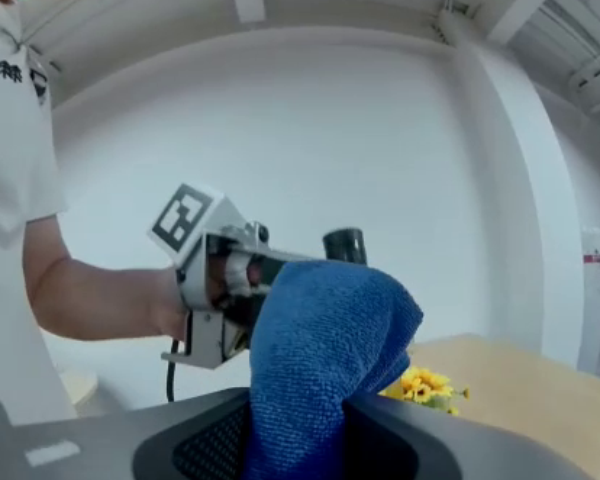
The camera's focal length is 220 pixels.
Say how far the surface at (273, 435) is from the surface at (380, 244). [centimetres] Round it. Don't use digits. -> ninety-eight centimetres
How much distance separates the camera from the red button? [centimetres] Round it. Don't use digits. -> not in view
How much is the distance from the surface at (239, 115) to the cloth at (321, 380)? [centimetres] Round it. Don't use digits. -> one hundred twenty-five centimetres
